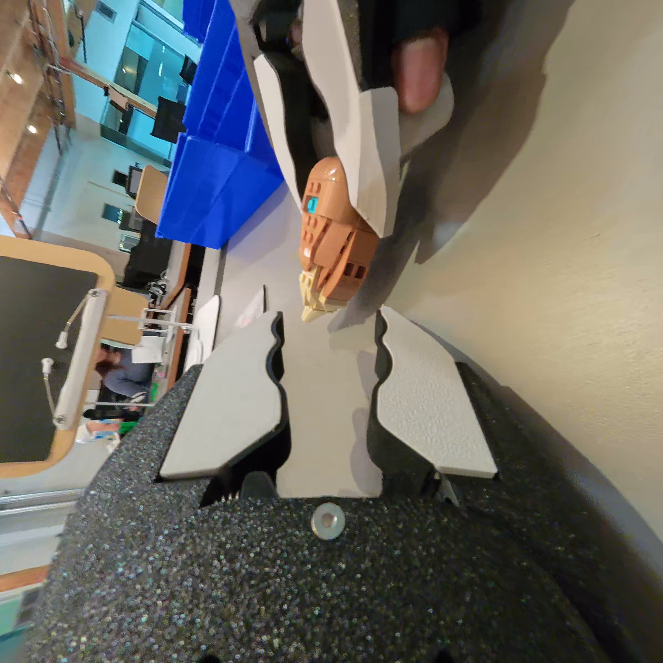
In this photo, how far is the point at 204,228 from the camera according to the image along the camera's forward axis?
44.4 cm

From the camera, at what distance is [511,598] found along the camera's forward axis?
41mm

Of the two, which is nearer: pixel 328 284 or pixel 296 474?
pixel 328 284

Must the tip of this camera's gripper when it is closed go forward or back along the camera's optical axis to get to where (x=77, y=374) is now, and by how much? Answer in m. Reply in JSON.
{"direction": "forward", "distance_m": 0.267}

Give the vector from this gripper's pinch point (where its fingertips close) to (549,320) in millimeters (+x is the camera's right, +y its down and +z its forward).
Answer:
(77, 5, -47)

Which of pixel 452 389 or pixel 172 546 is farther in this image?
pixel 452 389

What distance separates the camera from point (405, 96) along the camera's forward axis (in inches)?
4.13

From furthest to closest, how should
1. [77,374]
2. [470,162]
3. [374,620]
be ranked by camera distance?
[77,374]
[470,162]
[374,620]

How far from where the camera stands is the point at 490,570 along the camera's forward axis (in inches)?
1.72

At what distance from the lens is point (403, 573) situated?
4.4 cm

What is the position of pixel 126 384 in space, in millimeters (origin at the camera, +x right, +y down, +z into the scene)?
(-1490, 387, 2018)

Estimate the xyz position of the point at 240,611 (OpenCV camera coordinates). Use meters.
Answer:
(-0.013, 0.040, 0.040)

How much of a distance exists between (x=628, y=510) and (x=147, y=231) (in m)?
2.90

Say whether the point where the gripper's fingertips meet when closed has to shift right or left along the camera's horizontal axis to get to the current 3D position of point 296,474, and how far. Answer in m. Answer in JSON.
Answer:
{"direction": "left", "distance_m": 0.024}

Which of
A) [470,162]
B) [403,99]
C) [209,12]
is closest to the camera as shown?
[403,99]

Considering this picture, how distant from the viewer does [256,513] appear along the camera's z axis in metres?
0.05

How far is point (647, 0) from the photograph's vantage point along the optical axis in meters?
0.09

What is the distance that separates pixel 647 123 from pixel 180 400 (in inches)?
6.49

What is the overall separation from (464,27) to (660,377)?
146mm

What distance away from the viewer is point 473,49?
0.475 ft

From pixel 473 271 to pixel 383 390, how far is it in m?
0.08

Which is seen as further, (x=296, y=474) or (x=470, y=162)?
(x=296, y=474)

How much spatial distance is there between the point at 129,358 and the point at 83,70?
633.0 cm

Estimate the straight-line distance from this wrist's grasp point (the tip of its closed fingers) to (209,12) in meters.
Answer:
0.71

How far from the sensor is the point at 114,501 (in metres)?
0.06

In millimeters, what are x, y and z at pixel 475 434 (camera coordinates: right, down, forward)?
(36, 26, 69)

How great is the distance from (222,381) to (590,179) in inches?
5.52
